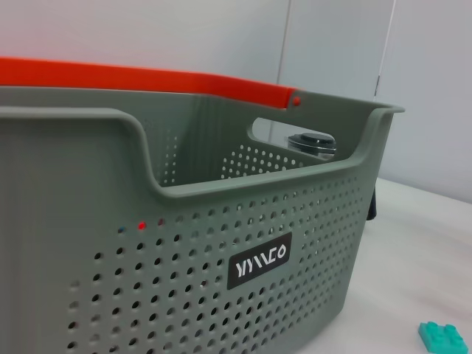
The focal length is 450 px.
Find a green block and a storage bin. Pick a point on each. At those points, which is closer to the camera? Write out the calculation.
Green block: pixel (441, 339), depth ≈ 38.2 cm
Storage bin: pixel (164, 231), depth ≈ 21.2 cm
Comparison: 21.2 < 38.2
Closer: storage bin
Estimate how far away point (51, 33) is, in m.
0.403
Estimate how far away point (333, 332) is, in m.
0.391
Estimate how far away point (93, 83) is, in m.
0.433
